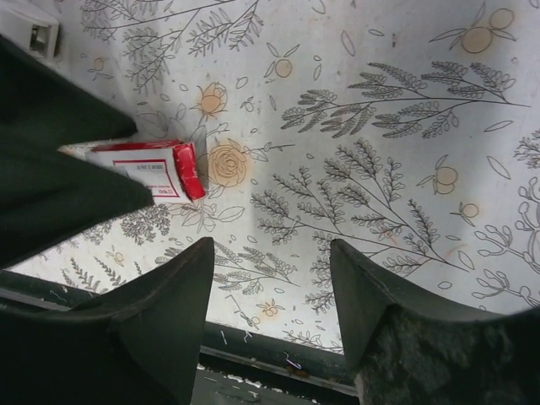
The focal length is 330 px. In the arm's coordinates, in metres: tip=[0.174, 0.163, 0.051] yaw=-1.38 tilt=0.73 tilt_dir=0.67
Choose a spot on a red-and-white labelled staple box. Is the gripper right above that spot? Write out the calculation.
Red-and-white labelled staple box: at (162, 164)
Spot straight below the gripper: (303, 220)
Gap right in the image ≈ -0.079 m
Gap up in the image ≈ 0.032 m
Image right, in the arm's axes = (cos(yaw), sin(yaw)) = (cos(-1.38), sin(-1.38)) = (0.190, -0.982)
Image up, in the arm's axes = (-sin(yaw), cos(yaw)) = (0.982, 0.190)
Move = gap right × image right + gap up × image up = -0.079 × (0.190, -0.982) + 0.032 × (0.982, 0.190) = (0.016, 0.084) m
Goal = tip + move = (0.174, 0.163) + (0.016, 0.084) = (0.190, 0.247) m
Length of the move = √(0.016² + 0.084²) = 0.086 m
Lined up (within 0.02 m)? 0.086 ≥ 0.02, so no
